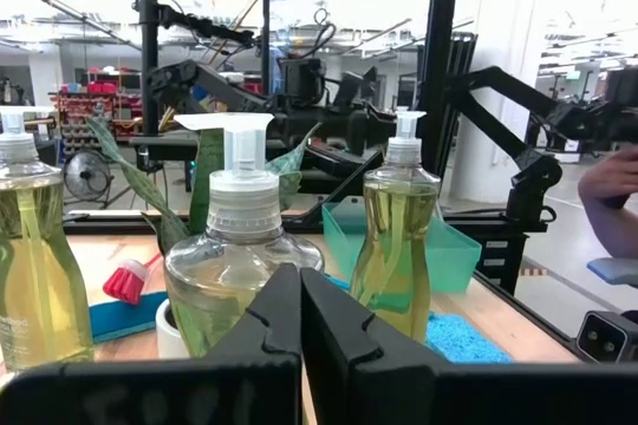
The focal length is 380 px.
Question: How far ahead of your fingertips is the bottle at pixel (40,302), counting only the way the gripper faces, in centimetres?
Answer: Around 18.1 centimetres forward.

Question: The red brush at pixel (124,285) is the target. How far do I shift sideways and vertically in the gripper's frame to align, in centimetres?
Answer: It's 18.2 centimetres left and 17.7 centimetres down.

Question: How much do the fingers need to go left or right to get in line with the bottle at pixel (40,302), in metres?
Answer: About 0.204 metres left, I think.

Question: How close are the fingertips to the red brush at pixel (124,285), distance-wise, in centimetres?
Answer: I estimate 39.4 centimetres.

